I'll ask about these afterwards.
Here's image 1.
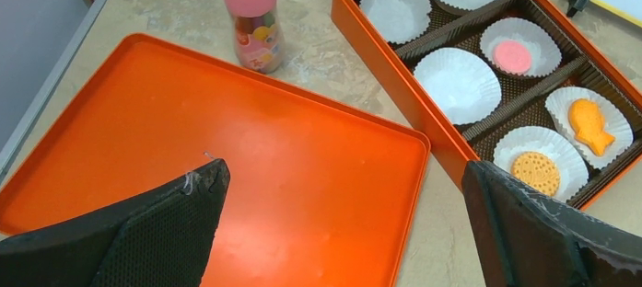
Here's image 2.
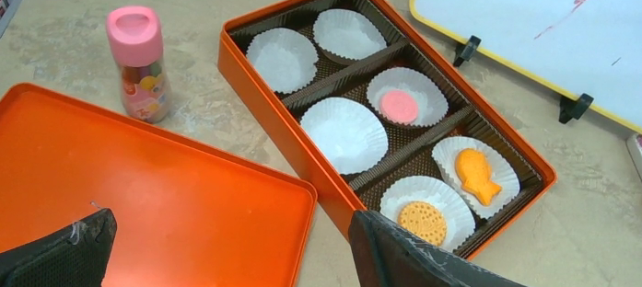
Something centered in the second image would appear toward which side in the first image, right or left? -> right
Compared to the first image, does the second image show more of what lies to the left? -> no
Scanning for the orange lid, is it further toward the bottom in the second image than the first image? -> yes
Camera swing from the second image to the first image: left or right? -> left
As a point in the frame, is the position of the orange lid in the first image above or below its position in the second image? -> above
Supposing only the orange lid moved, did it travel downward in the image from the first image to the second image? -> yes
